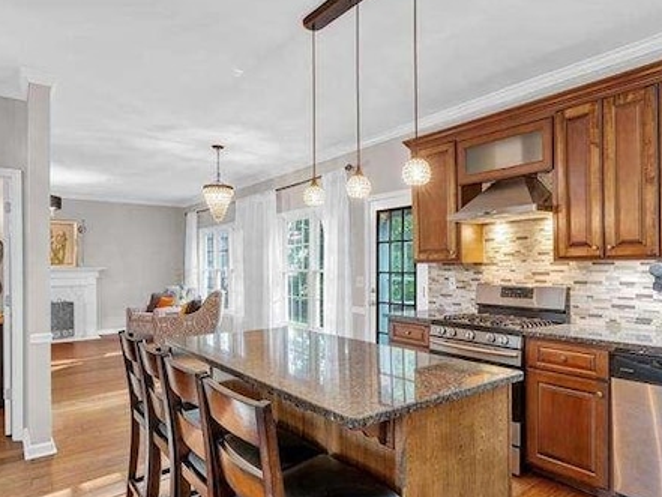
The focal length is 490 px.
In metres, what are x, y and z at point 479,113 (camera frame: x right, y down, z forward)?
(1.24, -1.12, 4.00)

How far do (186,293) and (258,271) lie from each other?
7.65ft

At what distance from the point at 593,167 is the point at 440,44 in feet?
4.02

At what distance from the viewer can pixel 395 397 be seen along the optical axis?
1.50 m

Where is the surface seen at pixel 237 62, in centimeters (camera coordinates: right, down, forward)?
(-62, -125, 338)

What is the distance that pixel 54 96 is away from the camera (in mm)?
4127

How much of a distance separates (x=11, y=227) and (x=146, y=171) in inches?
126

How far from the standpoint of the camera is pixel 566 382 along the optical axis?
272 centimetres

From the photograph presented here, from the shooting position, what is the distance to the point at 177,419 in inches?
73.3

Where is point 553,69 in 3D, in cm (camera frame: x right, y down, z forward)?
(155, -124, 334)

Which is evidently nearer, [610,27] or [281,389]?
[281,389]

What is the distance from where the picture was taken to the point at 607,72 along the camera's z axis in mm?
3146

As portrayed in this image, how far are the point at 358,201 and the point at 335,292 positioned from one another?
1.02 metres

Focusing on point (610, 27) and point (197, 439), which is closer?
point (197, 439)

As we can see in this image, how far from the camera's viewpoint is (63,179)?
7483 mm

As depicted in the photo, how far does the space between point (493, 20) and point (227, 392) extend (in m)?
2.48

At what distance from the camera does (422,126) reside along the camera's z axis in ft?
14.7

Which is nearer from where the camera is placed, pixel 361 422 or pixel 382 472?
pixel 361 422

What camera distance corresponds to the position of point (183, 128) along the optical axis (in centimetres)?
492

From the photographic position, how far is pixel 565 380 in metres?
2.73

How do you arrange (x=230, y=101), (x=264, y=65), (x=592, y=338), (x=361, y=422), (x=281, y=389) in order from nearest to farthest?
(x=361, y=422) < (x=281, y=389) < (x=592, y=338) < (x=264, y=65) < (x=230, y=101)

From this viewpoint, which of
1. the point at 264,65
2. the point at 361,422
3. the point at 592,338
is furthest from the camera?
the point at 264,65

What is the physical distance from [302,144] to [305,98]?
4.67ft
